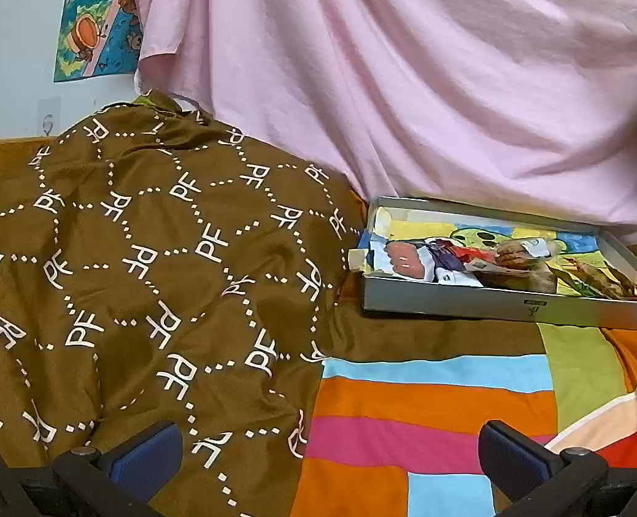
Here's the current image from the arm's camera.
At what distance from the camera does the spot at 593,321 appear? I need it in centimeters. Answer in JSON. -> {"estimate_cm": 40.1}
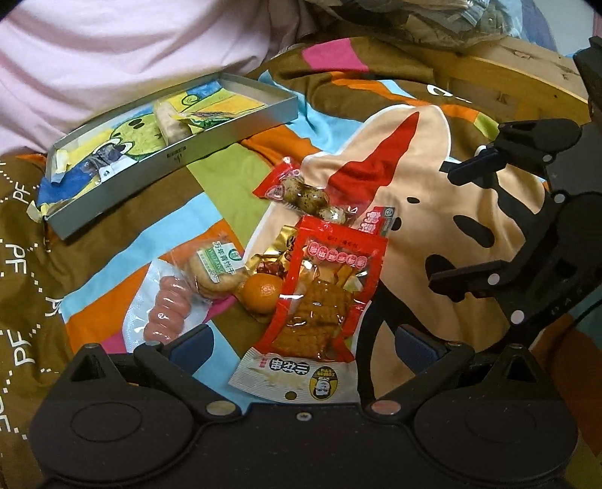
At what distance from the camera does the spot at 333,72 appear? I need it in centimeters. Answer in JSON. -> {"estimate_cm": 37.3}
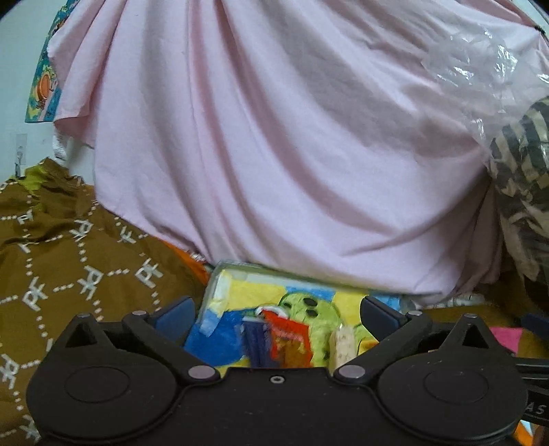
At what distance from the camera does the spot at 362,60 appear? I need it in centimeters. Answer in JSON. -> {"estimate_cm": 33.9}
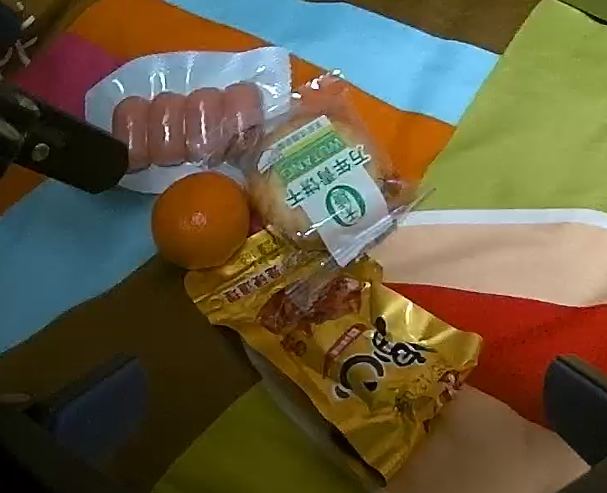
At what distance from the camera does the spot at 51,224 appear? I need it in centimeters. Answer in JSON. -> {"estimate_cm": 22.9}
